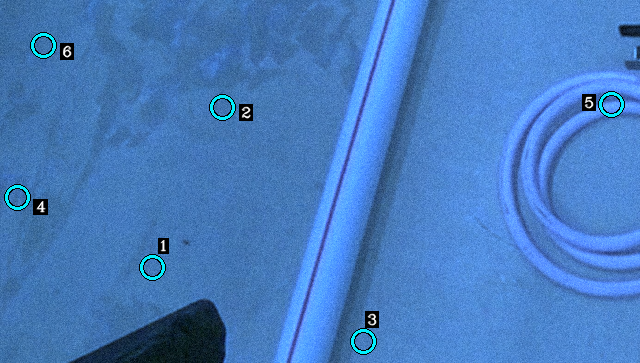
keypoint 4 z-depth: 51.9 cm
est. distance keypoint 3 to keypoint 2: 16.0 cm
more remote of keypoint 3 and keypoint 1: keypoint 1
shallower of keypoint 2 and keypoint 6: keypoint 2
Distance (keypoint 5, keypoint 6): 35.7 cm
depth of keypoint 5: 36.6 cm
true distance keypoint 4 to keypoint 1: 10.8 cm
